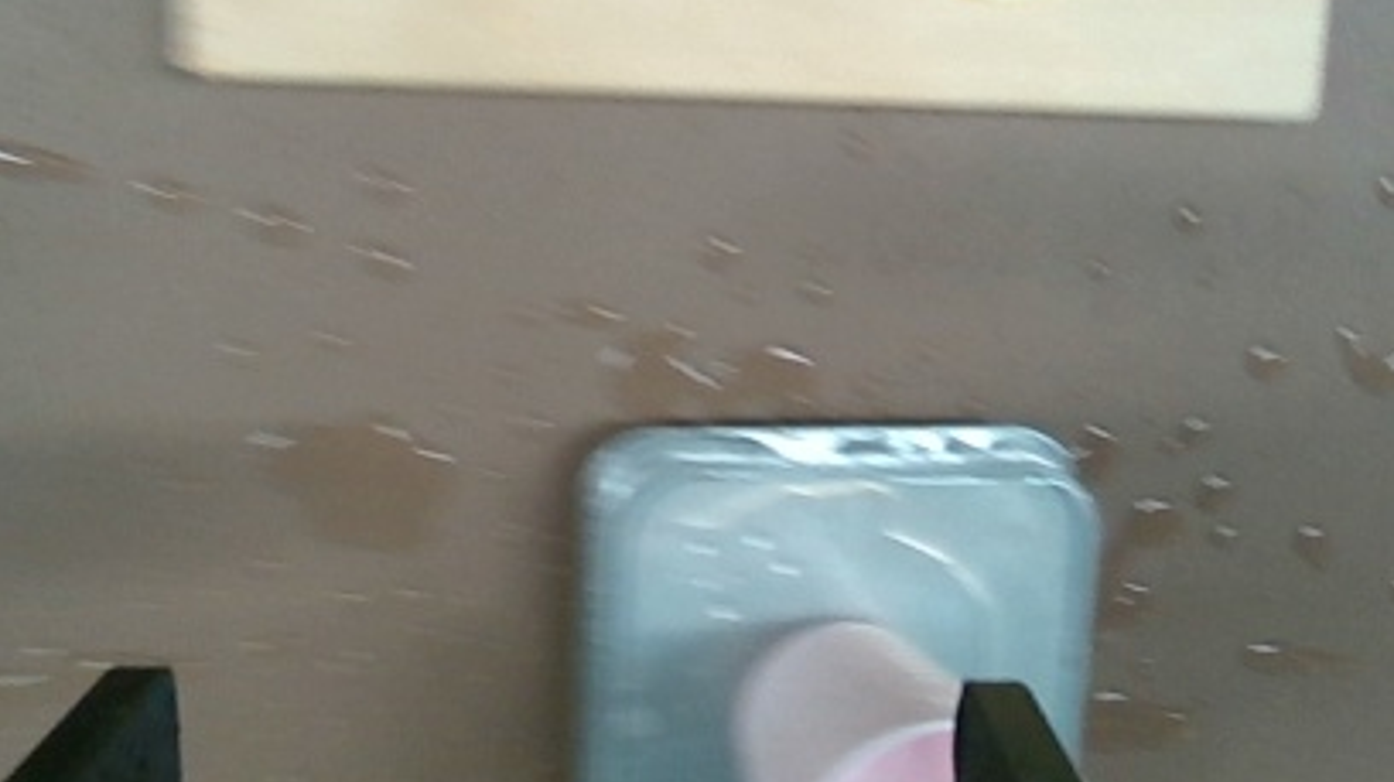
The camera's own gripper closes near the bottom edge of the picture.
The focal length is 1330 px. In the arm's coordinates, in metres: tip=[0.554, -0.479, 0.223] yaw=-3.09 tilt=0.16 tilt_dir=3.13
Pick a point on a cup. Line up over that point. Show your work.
Cup: at (842, 711)
Spot straight below the gripper: (492, 389)
Error right in the picture ≈ 0.080 m
Error up in the picture ≈ -0.067 m
Picture right, in the arm's axes = (cos(yaw), sin(yaw)) = (cos(-3.09), sin(-3.09)) = (-0.999, -0.052)
Picture up, in the arm's axes = (-sin(yaw), cos(yaw)) = (0.052, -0.999)
Move = error right * picture right + error up * picture up = 0.080 * (-0.999, -0.052) + (-0.067) * (0.052, -0.999) = (-0.083, 0.063) m
Goal = tip + move = (0.554, -0.479) + (-0.083, 0.063) = (0.471, -0.416) m
Length of the move = sqrt((-0.083)^2 + 0.063^2) = 0.104 m
Already lined up (within 0.02 m)? 0.104 >= 0.02, so no
